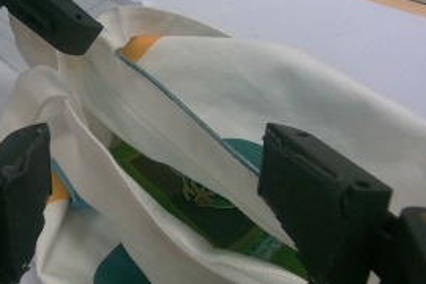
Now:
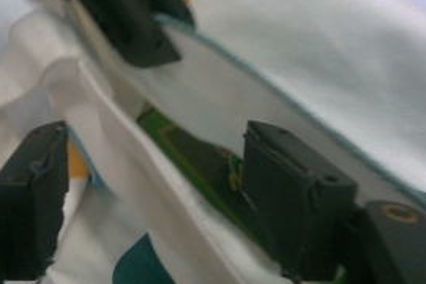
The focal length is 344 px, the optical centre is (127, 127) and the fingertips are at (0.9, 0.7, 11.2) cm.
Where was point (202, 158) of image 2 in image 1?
[161, 178]
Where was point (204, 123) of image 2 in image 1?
[158, 148]
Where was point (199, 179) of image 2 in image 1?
[159, 193]
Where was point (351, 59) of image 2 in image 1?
[262, 90]
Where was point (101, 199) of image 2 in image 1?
[82, 219]
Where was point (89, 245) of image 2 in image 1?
[73, 256]
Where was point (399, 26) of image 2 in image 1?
[290, 63]
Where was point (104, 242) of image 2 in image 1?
[86, 253]
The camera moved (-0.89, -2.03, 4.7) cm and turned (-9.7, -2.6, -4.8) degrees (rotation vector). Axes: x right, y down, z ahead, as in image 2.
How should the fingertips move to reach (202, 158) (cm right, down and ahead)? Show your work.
Same point in image 1: (161, 178)
Lens distortion: small
With the camera's turn undone = (161, 178) rotated by (9.7, 2.6, 4.8) degrees = (174, 123)
Shift in y = 123 - 158 = -35 px
Pixels from centre = 123 - 127 = -4 px
Depth = (focal length * move down - pixels from centre * move ahead) / shift = (344 * (-2.03) - (-4) * 4.7) / (-35) = (-698.32 - (-18.8)) / (-35) = -679.52 / (-35) = 19.4 cm
Right of the camera = (x - centre x) * depth / focal length = (202 - 127) * 19.4 / 344 = 4.2 cm
Down from the camera = (y - centre y) * depth / focal length = (158 - 127) * 19.4 / 344 = 1.7 cm
From the fingertips = (right, down, depth) - fingertips = (4.2, 1.7, 19.4) - (0.9, 0.7, 11.2) = (3.3, 1.0, 8.2) cm
If I closed now, would that point be between the fingertips? no
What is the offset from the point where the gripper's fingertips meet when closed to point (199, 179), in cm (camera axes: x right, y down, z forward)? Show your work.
Same point in image 1: (159, 193)
Lens distortion: small
With the camera's turn undone = (159, 193) rotated by (9.7, 2.6, 4.8) degrees = (171, 137)
Shift in y = 137 - 179 = -42 px
Pixels from centre = 137 - 127 = 10 px
Depth = (focal length * move down - pixels from centre * move ahead) / shift = (344 * (-2.03) - 10 * 4.7) / (-42) = (-698.32 - 47) / (-42) = -745.32 / (-42) = 17.7 cm
Right of the camera = (x - centre x) * depth / focal length = (199 - 127) * 17.7 / 344 = 3.7 cm
Down from the camera = (y - centre y) * depth / focal length = (179 - 127) * 17.7 / 344 = 2.7 cm
From the fingertips = (right, down, depth) - fingertips = (3.7, 2.7, 17.7) - (0.9, 0.7, 11.2) = (2.8, 2.0, 6.5) cm
If I closed now, would that point be between the fingertips? no
